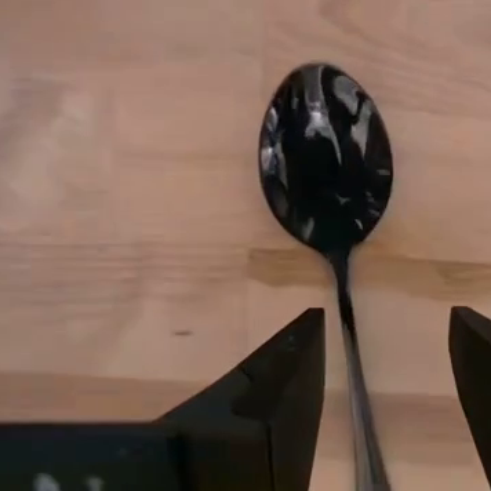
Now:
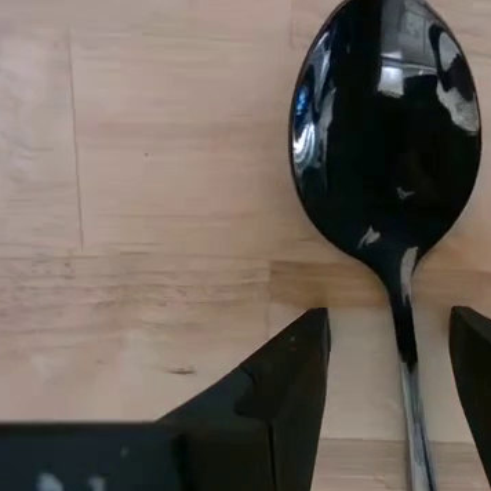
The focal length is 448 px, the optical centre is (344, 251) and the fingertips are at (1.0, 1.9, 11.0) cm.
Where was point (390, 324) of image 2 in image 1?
[335, 297]
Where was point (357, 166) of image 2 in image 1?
[307, 178]
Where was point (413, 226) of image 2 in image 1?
[349, 225]
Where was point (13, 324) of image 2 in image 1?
[61, 295]
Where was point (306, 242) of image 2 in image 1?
[274, 234]
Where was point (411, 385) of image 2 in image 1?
[353, 349]
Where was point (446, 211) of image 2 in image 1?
[371, 215]
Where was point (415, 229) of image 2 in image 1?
[351, 227]
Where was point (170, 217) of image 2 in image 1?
[177, 216]
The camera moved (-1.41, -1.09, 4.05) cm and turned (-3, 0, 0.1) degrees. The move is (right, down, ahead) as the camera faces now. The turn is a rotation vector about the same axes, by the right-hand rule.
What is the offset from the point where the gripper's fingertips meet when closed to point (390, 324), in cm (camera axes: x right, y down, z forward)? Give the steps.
Same point in image 1: (335, 297)
Lens distortion: small
Corrected for the turn = (335, 297) rotated by (3, 0, -0.1) degrees = (335, 273)
Disparity in x = 335 − 390 = -55 px
Pixels from centre = 335 − 344 = -9 px
Depth = (focal length × move right − pixels from centre × move ahead) ÷ disparity = (448 × (-1.41) − (-9) × 4.05) ÷ (-55) = (-631.68 − (-36.45)) ÷ (-55) = -595.23 ÷ (-55) = 10.8 cm
Right of the camera = (x − centre x) × depth ÷ focal length = (390 − 344) × 10.8 ÷ 448 = 1.1 cm
Down from the camera = (y − centre y) × depth ÷ focal length = (324 − 251) × 10.8 ÷ 448 = 1.8 cm
From the fingertips = (right, down, depth) − fingertips = (1.1, 1.8, 10.8) − (1.0, 1.9, 11.0) = (0.1, -0.1, -0.2) cm
Would the fingertips close on that exact spot? yes
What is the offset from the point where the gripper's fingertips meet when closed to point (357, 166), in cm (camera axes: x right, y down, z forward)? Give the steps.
Same point in image 1: (307, 178)
Lens distortion: small
Corrected for the turn = (307, 178) rotated by (3, 0, -0.1) degrees = (306, 154)
Disparity in x = 306 − 357 = -51 px
Pixels from centre = 306 − 344 = -38 px
Depth = (focal length × move right − pixels from centre × move ahead) ÷ disparity = (448 × (-1.41) − (-38) × 4.05) ÷ (-51) = (-631.68 − (-153.9)) ÷ (-51) = -477.78 ÷ (-51) = 9.4 cm
Right of the camera = (x − centre x) × depth ÷ focal length = (357 − 344) × 9.4 ÷ 448 = 0.3 cm
Down from the camera = (y − centre y) × depth ÷ focal length = (166 − 251) × 9.4 ÷ 448 = -1.8 cm
From the fingertips = (right, down, depth) − fingertips = (0.3, -1.8, 9.4) − (1.0, 1.9, 11.0) = (-0.7, -3.7, -1.6) cm
Would the fingertips close on that exact spot? no
